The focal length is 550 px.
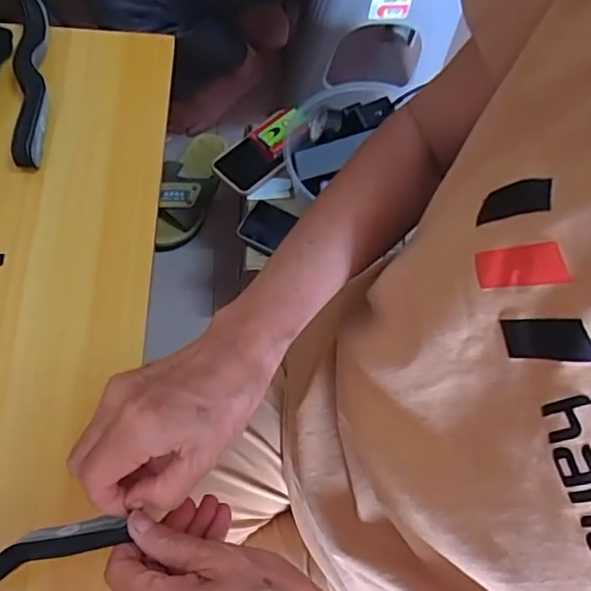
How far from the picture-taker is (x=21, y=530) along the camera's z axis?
31.0 centimetres

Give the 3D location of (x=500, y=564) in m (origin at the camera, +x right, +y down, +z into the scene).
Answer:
(0.083, 0.113, 0.237)

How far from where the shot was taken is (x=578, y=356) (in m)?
0.203

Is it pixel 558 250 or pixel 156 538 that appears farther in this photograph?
pixel 156 538

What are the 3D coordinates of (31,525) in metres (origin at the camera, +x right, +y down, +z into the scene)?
(-0.168, 0.147, 0.313)

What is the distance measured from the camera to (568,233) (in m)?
0.209

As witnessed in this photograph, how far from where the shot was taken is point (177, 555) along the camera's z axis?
25.4 centimetres

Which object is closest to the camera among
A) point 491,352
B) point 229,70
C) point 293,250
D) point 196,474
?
point 491,352

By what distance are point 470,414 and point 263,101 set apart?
102.0 centimetres

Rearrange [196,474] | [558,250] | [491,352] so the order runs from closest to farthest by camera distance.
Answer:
1. [558,250]
2. [491,352]
3. [196,474]

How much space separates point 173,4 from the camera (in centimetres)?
76.0

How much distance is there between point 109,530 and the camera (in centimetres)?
26.8

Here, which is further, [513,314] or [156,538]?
[156,538]

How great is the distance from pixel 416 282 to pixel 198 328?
0.670 m

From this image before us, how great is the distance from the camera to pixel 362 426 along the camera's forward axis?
31.9cm

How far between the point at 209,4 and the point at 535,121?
0.681 metres

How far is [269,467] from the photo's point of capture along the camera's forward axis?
1.388 feet

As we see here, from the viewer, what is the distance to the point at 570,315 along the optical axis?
0.677 ft

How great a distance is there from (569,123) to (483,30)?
86mm

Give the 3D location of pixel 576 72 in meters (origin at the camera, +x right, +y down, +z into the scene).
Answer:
(0.097, -0.078, 0.227)

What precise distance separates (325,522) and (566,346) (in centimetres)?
20.6

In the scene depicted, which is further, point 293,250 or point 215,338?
point 293,250

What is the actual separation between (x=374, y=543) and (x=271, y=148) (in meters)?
0.650
